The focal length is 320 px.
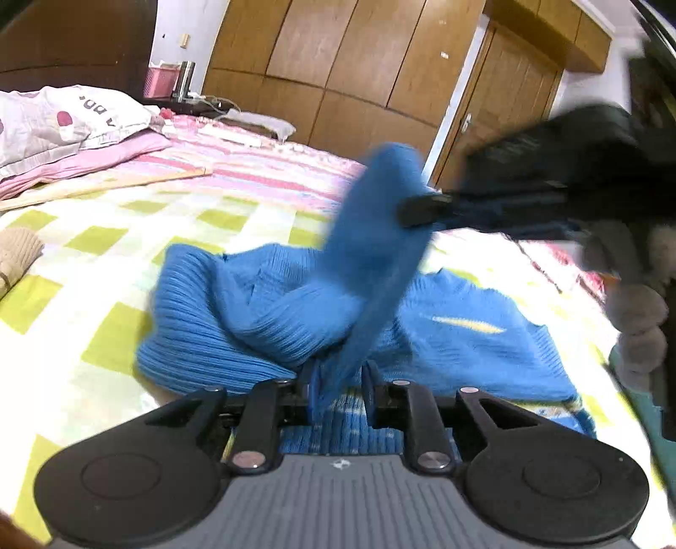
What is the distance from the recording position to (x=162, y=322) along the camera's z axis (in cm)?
13.1

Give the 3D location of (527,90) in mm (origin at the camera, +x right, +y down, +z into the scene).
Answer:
(1732, -1866, 2067)

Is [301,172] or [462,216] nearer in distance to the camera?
[462,216]

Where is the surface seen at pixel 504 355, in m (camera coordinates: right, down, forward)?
(0.150, 0.058, 0.256)

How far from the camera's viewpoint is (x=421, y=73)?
5.486 ft

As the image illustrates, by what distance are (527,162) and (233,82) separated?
222.3cm

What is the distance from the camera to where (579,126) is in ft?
0.226

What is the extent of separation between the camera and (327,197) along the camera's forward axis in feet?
1.891

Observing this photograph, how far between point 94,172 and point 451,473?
0.611 metres

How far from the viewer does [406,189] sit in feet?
0.550

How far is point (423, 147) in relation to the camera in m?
1.984

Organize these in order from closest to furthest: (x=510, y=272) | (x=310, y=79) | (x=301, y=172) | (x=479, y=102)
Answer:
(x=510, y=272), (x=301, y=172), (x=310, y=79), (x=479, y=102)

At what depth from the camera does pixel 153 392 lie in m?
0.141

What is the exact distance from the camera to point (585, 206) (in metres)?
0.085

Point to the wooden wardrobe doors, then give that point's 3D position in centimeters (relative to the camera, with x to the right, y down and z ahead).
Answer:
(338, 68), at (-1.4, -144.9, 165.5)

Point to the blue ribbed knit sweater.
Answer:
(236, 321)

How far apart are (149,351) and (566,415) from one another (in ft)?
1.067

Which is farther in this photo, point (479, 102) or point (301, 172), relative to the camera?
point (479, 102)

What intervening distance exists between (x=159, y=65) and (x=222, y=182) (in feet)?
3.241
